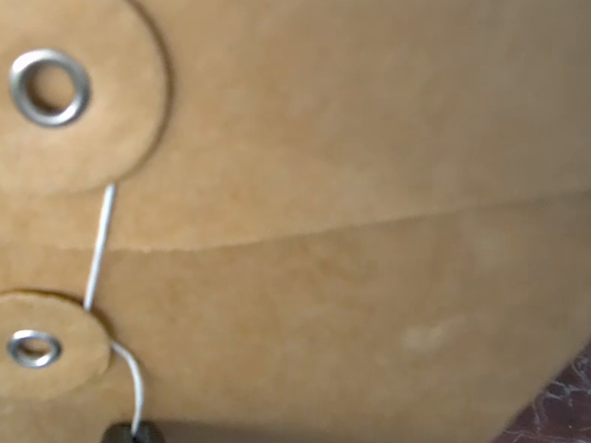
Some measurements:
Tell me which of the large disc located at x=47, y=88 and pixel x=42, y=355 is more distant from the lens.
pixel x=42, y=355

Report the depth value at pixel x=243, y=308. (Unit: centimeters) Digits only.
7.0

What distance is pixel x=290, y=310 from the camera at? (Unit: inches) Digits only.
2.8

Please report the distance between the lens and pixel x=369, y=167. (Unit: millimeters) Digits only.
59

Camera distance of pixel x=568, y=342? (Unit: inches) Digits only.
3.2

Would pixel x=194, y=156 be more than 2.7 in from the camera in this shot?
No

